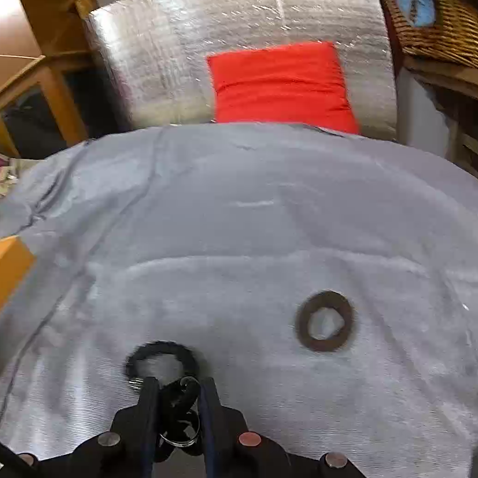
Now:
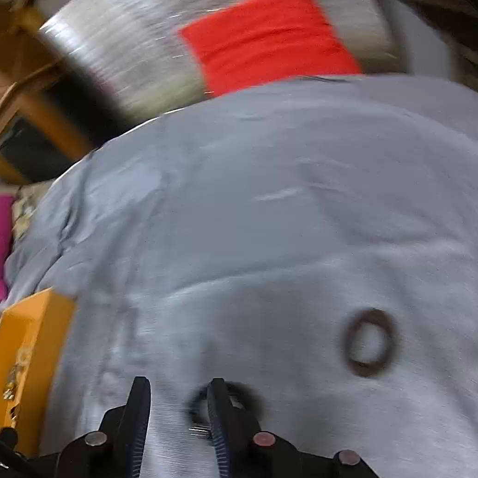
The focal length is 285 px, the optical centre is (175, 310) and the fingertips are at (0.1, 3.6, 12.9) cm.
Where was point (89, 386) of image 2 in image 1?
[27, 337]
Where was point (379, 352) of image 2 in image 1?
[336, 332]
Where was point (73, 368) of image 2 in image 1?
[15, 318]
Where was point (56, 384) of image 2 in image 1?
out of view
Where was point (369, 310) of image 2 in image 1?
[329, 293]
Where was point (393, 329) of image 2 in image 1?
[351, 314]
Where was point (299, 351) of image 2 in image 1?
[253, 324]
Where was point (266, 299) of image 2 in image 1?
[227, 279]
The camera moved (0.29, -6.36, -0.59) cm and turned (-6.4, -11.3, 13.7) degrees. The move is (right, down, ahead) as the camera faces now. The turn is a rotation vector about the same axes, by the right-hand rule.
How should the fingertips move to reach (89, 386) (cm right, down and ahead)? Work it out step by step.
Match in image 1: (27, 337)
Lens distortion: large, but it has little effect on this depth
With the camera's turn undone = (27, 337) rotated by (6.4, 11.3, -13.7) degrees = (99, 330)
Shift in y = 330 - 386 = -56 px
Pixels from centre = 330 - 310 = 20 px
Depth = (focal length * move down - pixels from centre * move ahead) / shift = (285 * (-6.36) - 20 * (-0.59)) / (-56) = (-1812.6 - (-11.8)) / (-56) = -1800.8 / (-56) = 32.2 cm
Right of the camera: about -10.2 cm
Down from the camera: about 9.1 cm
Offset = (right, down, depth) - fingertips = (-10.2, 9.1, 32.2) - (0.1, 3.6, 12.9) = (-10.3, 5.5, 19.3) cm
Would the fingertips close on that exact spot? no
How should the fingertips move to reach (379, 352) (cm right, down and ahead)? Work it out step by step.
Match in image 1: (336, 332)
Lens distortion: too large to triangulate
Depth: about 15.8 cm
Right of the camera: about 14.1 cm
Down from the camera: about 2.9 cm
Offset = (right, down, depth) - fingertips = (14.1, 2.9, 15.8) - (0.1, 3.6, 12.9) = (14.0, -0.7, 2.9) cm
Would the fingertips close on that exact spot? no
